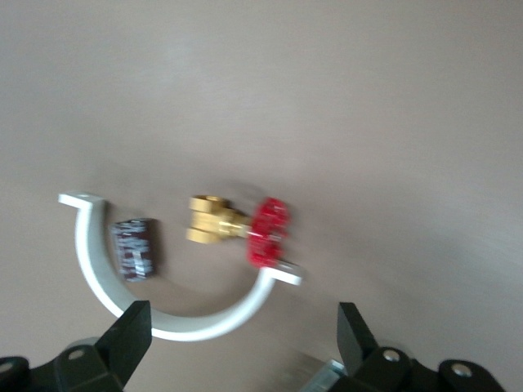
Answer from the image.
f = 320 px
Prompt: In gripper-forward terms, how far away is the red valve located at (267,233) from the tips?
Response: 6cm

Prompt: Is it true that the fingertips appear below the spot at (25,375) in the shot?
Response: nope

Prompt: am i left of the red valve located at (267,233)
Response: yep

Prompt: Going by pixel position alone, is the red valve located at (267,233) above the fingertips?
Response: yep

